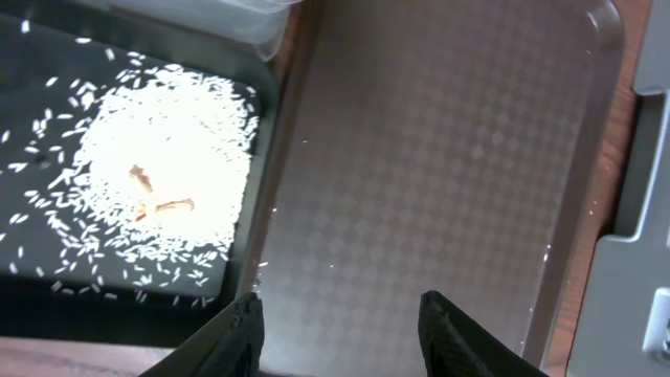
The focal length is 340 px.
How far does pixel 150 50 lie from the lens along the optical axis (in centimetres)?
21.9

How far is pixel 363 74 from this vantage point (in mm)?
268

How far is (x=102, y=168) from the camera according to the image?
22.1 centimetres

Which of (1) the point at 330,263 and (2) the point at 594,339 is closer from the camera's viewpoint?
(1) the point at 330,263

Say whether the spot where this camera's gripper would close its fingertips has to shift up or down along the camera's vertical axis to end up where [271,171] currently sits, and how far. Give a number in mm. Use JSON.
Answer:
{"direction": "up", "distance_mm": 47}

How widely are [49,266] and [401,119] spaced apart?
0.882ft

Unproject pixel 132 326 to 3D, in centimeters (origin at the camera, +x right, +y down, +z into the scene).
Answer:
(-13.2, 8.8, 21.7)

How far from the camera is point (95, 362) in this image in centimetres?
23.3

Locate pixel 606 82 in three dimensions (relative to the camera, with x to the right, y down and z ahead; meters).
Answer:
(0.263, -0.105, 0.329)

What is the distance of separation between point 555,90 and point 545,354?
0.26 meters

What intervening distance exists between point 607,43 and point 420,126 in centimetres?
21.8

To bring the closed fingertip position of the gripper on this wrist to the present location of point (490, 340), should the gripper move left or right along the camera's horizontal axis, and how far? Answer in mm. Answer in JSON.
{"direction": "right", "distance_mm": 31}

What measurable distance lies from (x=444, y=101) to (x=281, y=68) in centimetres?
13.9

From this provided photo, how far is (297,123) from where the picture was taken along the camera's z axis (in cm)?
25.6

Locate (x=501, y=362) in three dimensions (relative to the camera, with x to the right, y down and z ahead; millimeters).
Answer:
(28, 30, 58)

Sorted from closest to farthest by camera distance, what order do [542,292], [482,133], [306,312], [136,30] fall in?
[136,30] → [306,312] → [482,133] → [542,292]

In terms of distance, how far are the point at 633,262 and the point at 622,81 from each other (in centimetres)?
18.3

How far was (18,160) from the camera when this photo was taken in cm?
20.9

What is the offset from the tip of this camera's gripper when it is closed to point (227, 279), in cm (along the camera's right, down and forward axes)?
(-7.9, 3.2, 15.3)

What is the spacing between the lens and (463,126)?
296 millimetres

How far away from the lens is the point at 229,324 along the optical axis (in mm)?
75

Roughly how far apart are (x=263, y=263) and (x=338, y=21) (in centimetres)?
19.3

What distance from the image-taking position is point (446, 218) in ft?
0.98

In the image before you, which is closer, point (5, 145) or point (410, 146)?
point (5, 145)

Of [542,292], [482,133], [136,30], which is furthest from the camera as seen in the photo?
[542,292]

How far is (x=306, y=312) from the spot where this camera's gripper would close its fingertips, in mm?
186

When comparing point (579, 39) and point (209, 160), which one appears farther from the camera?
point (579, 39)
